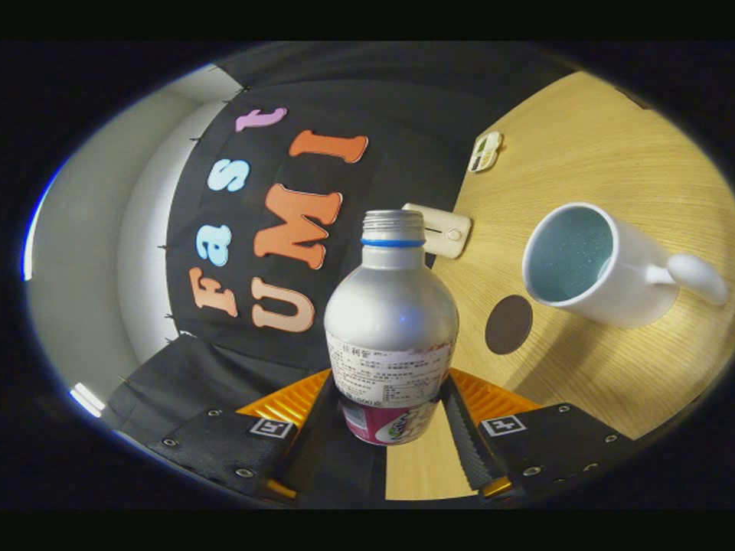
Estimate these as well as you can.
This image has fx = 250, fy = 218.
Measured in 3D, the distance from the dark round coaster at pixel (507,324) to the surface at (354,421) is 0.268 m.
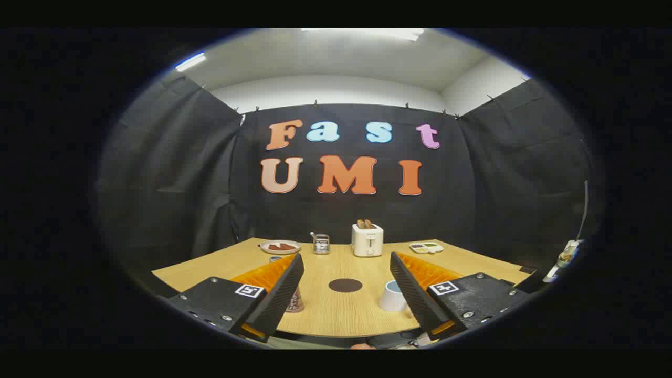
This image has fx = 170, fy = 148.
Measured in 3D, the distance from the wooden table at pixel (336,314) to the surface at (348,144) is 0.985 m.
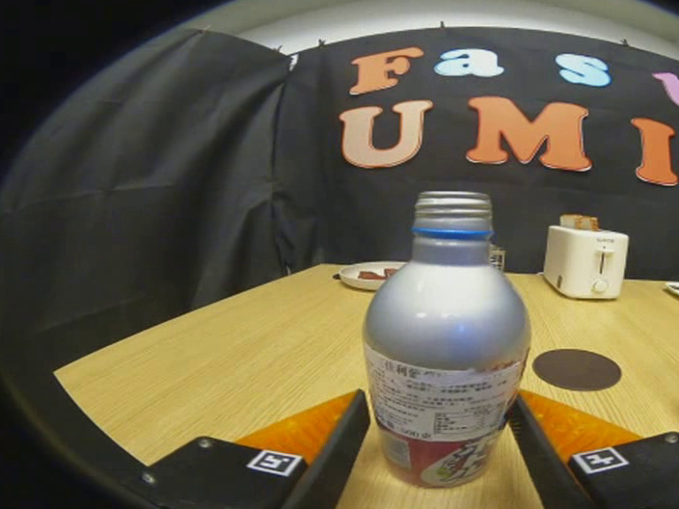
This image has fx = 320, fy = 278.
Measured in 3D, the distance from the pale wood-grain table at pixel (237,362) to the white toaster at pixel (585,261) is 0.572 m.
